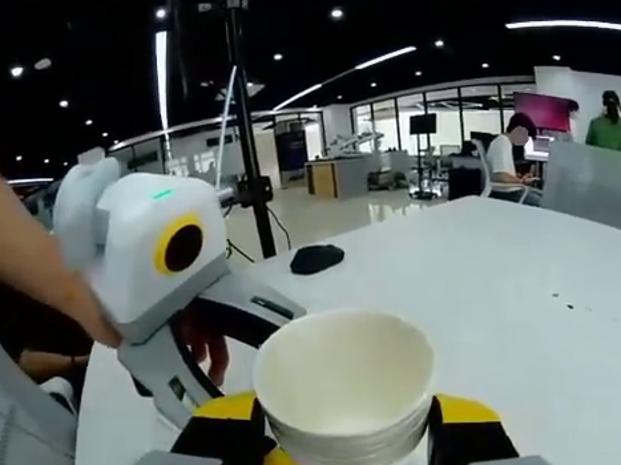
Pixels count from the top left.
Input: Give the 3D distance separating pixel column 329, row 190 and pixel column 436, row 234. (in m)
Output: 4.65 metres
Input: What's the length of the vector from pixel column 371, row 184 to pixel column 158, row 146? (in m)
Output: 4.70 metres
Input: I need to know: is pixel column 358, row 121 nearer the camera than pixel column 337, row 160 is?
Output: Nope
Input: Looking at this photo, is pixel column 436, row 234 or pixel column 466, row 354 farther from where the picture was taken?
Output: Pixel column 436, row 234
